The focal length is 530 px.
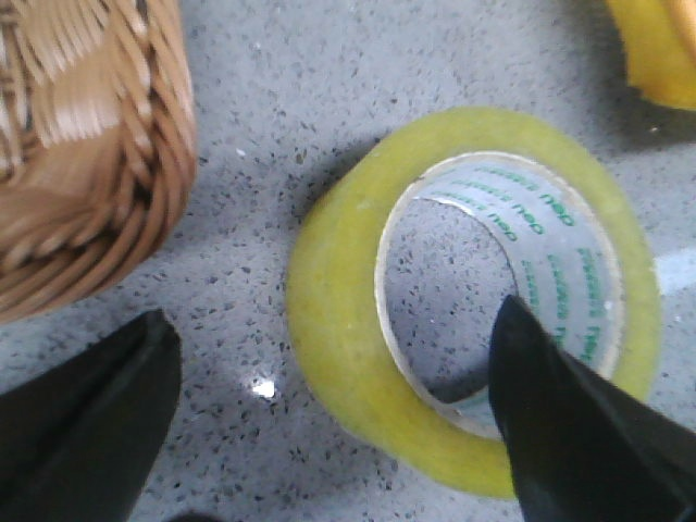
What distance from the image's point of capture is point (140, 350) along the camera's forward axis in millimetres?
91

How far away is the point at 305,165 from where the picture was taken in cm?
19.2

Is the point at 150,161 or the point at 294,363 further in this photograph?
the point at 294,363

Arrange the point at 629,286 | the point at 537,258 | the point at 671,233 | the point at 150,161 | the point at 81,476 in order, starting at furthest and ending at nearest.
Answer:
the point at 671,233 > the point at 537,258 > the point at 629,286 > the point at 150,161 > the point at 81,476

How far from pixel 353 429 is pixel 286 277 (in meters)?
0.054

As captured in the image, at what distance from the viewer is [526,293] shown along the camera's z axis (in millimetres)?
202

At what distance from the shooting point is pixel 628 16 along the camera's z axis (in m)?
0.212

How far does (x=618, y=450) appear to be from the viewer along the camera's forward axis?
0.239ft

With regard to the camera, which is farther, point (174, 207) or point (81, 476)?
point (174, 207)

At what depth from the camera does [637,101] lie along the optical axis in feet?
0.818

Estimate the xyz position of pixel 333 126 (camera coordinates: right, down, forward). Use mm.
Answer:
(-6, -41, 199)

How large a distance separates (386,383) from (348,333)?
0.050ft

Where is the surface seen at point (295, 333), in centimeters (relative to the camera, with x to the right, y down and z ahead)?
(-1.7, 3.0, 16.8)

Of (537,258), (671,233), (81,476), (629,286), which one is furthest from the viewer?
(671,233)

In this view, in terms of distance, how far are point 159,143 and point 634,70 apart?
20.3cm

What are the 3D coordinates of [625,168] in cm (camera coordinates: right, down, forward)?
(12.3, -3.1, 24.0)

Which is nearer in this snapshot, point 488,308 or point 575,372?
point 575,372

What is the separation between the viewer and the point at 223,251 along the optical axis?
0.177 metres

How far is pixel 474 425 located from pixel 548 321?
0.218 feet

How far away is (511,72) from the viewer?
230mm

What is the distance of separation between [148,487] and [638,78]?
0.240 metres

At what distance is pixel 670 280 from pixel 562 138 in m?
0.112

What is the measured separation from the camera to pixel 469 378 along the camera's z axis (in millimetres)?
196
